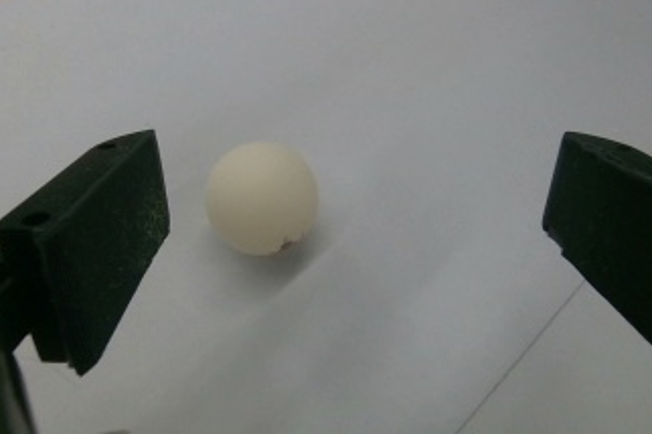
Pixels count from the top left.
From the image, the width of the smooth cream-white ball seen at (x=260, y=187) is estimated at 1.4 in.
